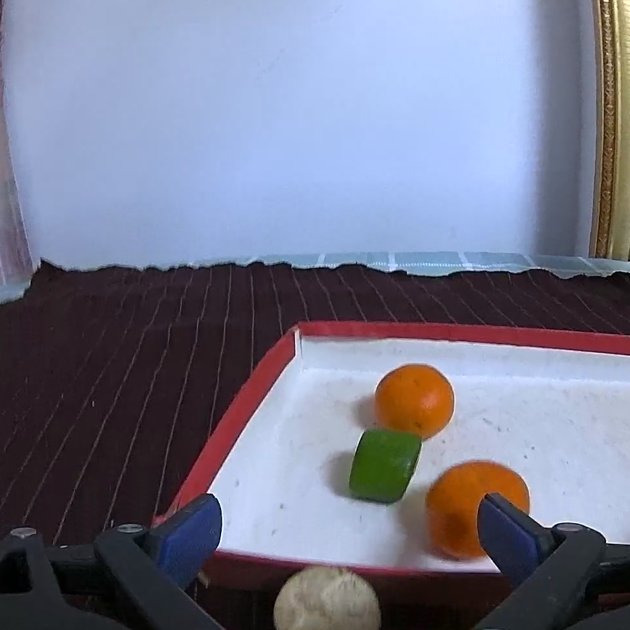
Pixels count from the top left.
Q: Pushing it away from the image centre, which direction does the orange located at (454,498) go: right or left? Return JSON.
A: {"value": "right"}
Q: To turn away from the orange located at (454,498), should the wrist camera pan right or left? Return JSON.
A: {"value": "left"}
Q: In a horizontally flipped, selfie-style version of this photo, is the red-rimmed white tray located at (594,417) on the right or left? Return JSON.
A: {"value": "left"}
